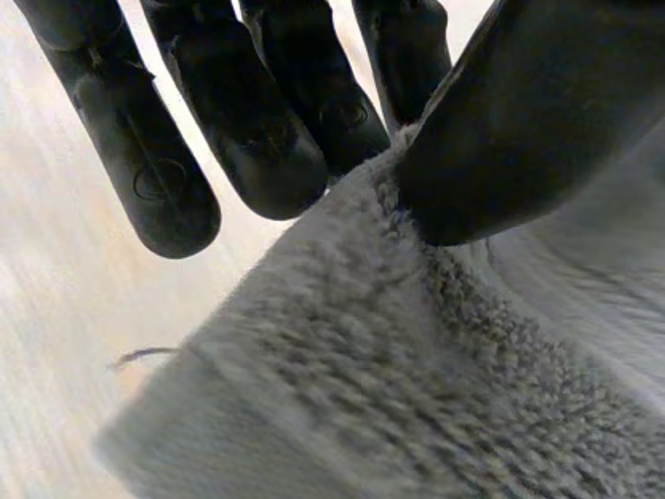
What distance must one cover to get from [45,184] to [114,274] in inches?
4.26

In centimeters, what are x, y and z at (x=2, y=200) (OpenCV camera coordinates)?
(-28.9, -4.3, 56.1)

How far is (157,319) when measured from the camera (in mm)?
515

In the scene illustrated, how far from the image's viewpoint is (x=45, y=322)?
1.731ft

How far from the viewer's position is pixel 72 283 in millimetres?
533

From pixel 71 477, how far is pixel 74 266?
6.63 inches

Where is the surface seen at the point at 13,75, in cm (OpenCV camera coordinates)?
(-29.4, -16.1, 59.1)

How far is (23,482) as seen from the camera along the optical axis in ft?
1.618

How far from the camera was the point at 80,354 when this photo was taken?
517mm

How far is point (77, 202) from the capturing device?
1.804ft

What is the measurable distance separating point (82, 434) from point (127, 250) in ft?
0.491

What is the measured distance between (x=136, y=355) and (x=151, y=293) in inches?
2.01

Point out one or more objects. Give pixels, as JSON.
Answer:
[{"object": "towel", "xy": [520, 434]}]

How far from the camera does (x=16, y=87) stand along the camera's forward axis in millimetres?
587

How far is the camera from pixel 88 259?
21.11 inches
